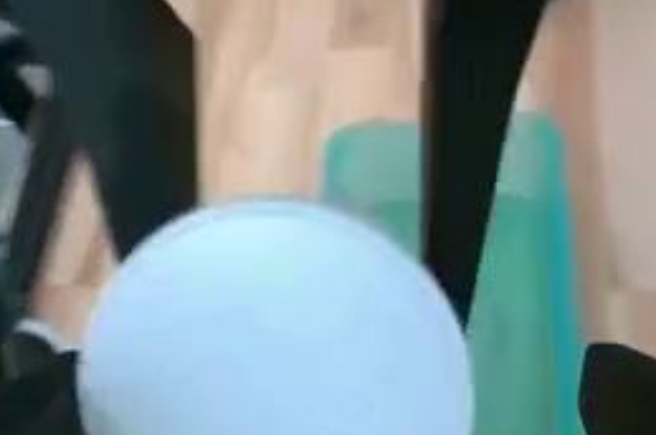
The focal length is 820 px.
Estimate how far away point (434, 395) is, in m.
0.088
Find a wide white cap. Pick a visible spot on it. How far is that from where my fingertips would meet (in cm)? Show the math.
Where the fingertips would meet: at (337, 384), depth ≈ 11.0 cm
Wide white cap: at (272, 360), depth ≈ 8.9 cm
Ahead = object depth - fingertip depth = 8.9 - 11.0 = -2.1 cm
Right of the fingertips ≈ -0.9 cm
Down from the fingertips ≈ -0.6 cm
Distance = √(ahead² + right² + down²) = √((-2.1)² + (-0.9)² + (-0.6)²) = 2.4 cm
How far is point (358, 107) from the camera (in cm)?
55.9
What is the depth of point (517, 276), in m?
0.468
